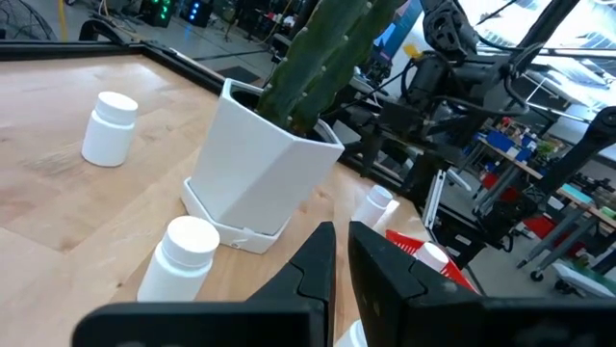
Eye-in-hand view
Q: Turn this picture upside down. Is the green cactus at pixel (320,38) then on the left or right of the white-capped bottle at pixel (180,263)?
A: Left.
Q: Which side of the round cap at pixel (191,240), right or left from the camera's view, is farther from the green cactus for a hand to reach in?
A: Left.
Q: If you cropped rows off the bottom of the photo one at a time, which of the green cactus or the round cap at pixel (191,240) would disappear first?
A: The round cap.
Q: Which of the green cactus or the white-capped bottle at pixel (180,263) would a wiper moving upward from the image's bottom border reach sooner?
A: The white-capped bottle.
